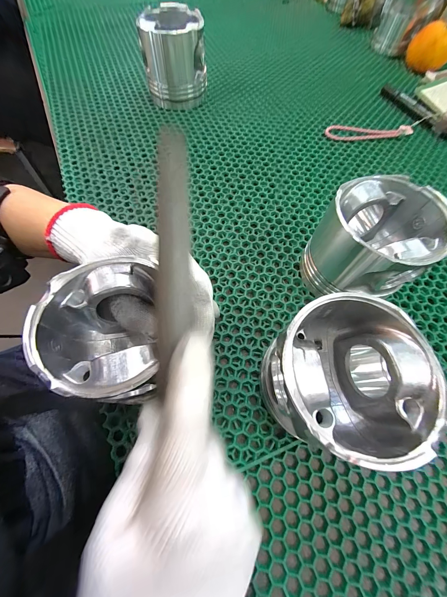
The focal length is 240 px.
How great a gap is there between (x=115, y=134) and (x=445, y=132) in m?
0.50

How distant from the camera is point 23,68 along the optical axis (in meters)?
0.69

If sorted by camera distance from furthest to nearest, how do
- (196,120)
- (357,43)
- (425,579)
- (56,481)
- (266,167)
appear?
1. (357,43)
2. (196,120)
3. (266,167)
4. (56,481)
5. (425,579)

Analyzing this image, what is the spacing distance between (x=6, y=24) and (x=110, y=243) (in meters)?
1.03

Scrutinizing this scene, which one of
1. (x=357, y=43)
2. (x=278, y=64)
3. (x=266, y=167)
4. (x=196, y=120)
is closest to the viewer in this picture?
(x=266, y=167)

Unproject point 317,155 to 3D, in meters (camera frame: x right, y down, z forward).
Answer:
(0.138, -0.208, 0.344)

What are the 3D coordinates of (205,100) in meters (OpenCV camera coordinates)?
(-0.030, -0.327, 0.390)

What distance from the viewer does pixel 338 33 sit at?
53.5 centimetres

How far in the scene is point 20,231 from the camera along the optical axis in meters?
0.20

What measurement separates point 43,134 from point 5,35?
234 millimetres

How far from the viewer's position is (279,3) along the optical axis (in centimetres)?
58.9

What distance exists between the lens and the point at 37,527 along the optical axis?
21.0 cm

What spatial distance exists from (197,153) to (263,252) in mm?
191

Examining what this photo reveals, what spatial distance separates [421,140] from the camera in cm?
36.1

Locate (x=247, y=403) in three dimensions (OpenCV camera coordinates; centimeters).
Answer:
(2.1, 9.1, 20.5)

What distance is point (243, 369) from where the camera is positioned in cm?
21.8

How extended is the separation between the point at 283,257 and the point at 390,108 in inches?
14.46

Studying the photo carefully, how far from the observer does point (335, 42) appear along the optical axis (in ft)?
1.77

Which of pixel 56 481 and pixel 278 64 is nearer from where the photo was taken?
pixel 56 481

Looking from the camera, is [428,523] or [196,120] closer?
[428,523]

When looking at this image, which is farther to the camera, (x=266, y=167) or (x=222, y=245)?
(x=266, y=167)

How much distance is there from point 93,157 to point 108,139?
0.04 metres

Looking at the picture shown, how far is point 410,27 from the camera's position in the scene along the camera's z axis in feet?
1.43
